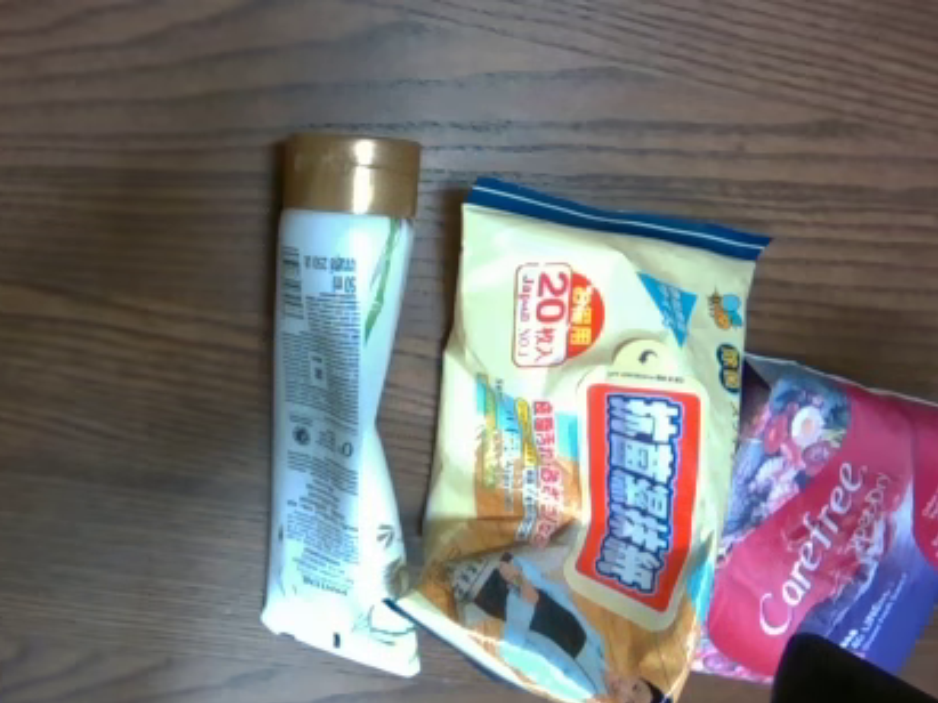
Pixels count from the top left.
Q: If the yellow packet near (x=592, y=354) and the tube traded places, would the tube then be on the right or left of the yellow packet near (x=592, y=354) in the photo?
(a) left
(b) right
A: (b)
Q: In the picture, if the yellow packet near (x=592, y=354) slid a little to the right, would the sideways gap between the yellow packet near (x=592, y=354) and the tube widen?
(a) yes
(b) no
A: (a)
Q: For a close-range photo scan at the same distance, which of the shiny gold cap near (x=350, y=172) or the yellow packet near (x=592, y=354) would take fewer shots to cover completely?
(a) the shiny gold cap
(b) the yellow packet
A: (a)
